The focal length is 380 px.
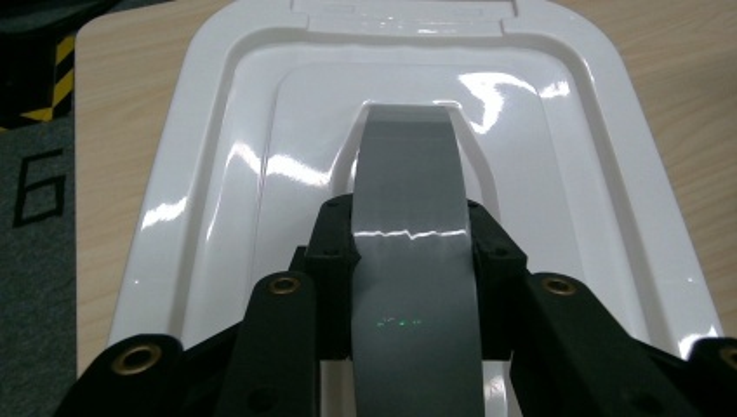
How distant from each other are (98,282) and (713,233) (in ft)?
1.115

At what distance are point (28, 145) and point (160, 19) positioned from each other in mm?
1033

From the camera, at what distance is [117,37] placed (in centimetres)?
28.2

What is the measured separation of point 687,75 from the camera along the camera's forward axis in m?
0.274

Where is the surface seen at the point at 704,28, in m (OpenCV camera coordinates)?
(0.270, -0.143, 0.299)

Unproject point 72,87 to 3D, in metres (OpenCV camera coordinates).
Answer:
(-0.857, -0.350, 1.085)

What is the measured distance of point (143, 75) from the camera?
10.41 inches

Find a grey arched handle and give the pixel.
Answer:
(409, 235)

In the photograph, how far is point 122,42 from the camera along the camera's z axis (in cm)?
28.0

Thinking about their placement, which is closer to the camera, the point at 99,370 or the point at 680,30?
the point at 99,370

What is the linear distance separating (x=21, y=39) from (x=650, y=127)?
1.633 m

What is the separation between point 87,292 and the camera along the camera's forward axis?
7.51 inches

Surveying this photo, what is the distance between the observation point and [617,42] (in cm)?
28.9

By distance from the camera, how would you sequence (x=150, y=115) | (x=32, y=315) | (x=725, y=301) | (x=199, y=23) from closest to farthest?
(x=725, y=301)
(x=150, y=115)
(x=199, y=23)
(x=32, y=315)

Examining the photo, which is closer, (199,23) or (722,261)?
(722,261)

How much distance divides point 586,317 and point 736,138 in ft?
0.935

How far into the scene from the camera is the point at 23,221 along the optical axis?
905 mm

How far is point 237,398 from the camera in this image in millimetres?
47
